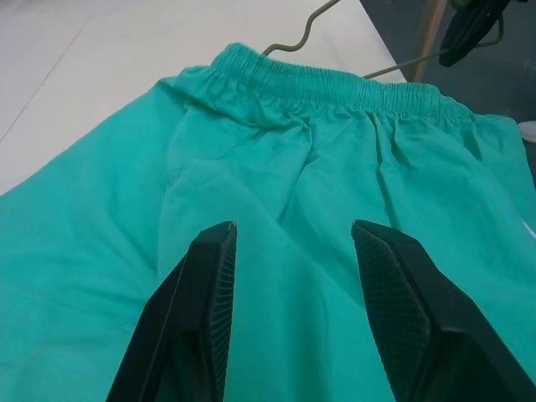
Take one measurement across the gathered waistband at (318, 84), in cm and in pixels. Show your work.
Physical size ≈ 18.7 cm
Edges: (213, 62), (467, 117)
Apparent size = sqrt((467 - 213)^2 + (117 - 62)^2) = 260 px
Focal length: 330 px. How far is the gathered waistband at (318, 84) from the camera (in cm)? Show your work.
Distance = focal length * physical size / apparent size = 330 * 18.7 / 260 = 23.7 cm
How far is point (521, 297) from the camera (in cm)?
15.3
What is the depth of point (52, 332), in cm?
15.8
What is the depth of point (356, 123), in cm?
23.9
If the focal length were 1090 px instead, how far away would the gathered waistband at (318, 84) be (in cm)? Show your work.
Distance = focal length * physical size / apparent size = 1090 * 18.7 / 260 = 78.4 cm
